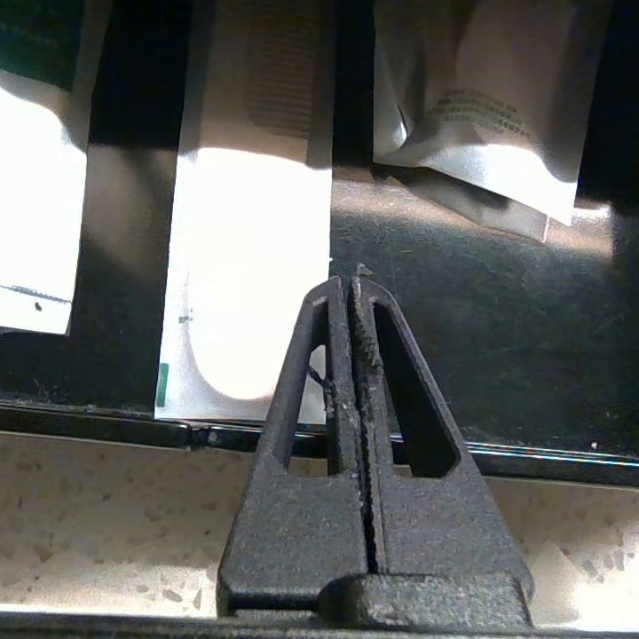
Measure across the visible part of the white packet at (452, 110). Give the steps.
True size ≈ 5.7 cm
Endpoints: (375, 110), (588, 112)
Size in the image = √((588 - 375)² + (112 - 110)²) = 213 px
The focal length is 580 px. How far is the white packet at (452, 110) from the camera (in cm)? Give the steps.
Distance from the camera = focal length × true size / size in the image = 580 × 5.7 / 213 = 15.5 cm
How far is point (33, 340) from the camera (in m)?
0.134
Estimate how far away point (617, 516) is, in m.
0.144
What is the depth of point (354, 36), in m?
0.150
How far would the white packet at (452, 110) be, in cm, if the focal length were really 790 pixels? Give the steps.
Distance from the camera = focal length × true size / size in the image = 790 × 5.7 / 213 = 21.1 cm
